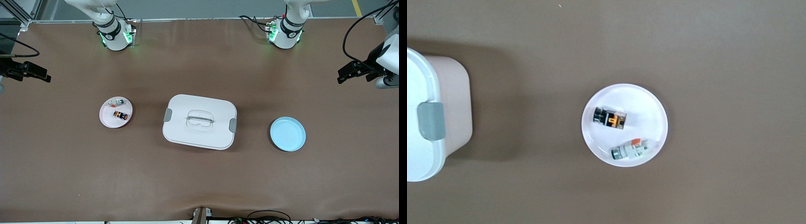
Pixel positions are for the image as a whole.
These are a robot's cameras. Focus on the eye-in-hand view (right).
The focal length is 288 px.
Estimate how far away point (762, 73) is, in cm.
59.9
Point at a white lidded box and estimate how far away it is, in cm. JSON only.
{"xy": [444, 96], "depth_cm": 49.8}
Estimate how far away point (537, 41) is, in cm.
59.1
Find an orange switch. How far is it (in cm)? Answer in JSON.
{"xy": [611, 120], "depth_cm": 59.2}
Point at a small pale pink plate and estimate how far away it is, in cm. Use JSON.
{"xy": [652, 107], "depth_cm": 61.4}
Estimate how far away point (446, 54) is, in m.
0.601
